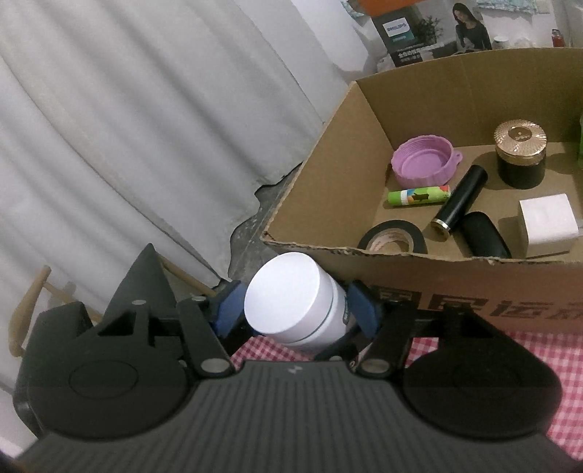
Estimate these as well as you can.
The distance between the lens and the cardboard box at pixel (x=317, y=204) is 22 centimetres.
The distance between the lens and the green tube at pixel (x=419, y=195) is 26 centimetres.
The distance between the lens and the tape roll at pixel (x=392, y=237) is 25 centimetres.
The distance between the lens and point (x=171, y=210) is 104 centimetres.
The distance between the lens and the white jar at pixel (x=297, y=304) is 11 centimetres.
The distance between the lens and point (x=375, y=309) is 9 centimetres.
